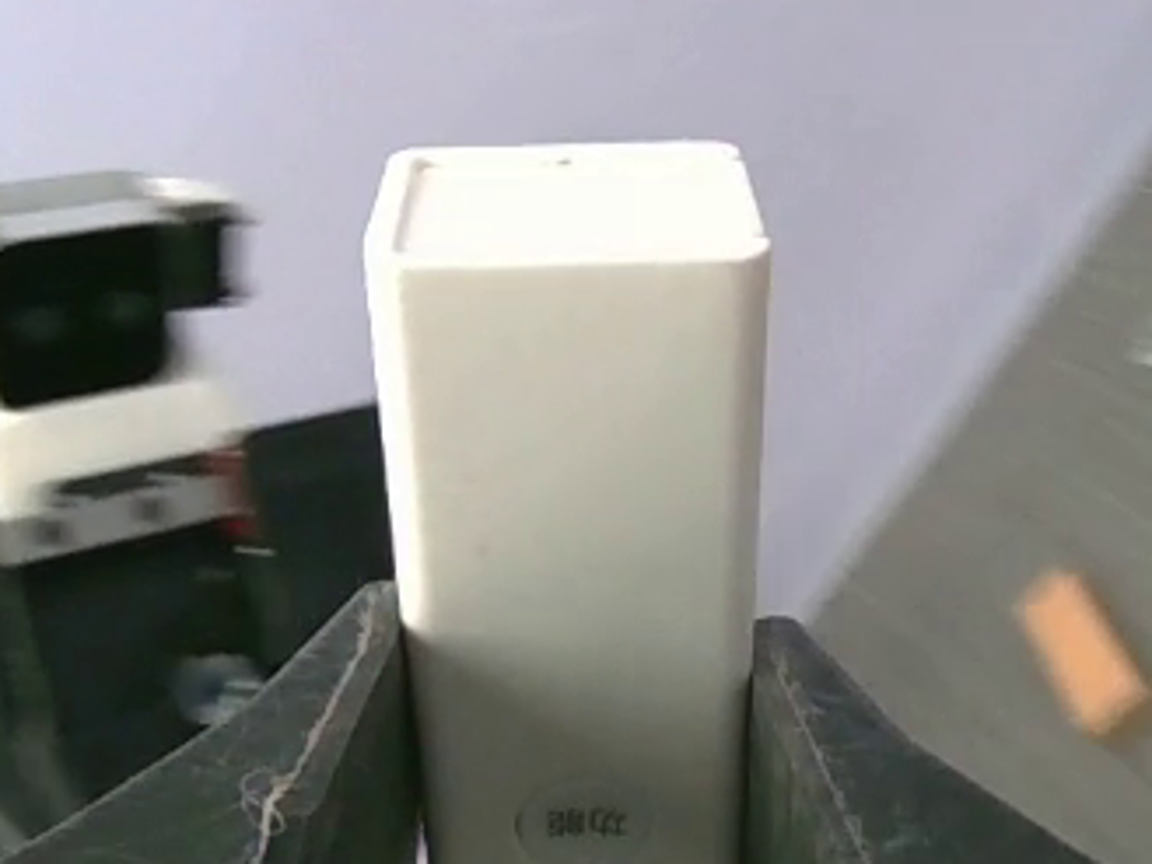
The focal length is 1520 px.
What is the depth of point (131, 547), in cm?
31.2
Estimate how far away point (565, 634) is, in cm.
12.2
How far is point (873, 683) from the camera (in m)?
0.665
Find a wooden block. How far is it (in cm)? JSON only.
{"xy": [1094, 676], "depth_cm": 53.7}
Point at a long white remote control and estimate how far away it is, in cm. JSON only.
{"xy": [568, 257], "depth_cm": 10.5}
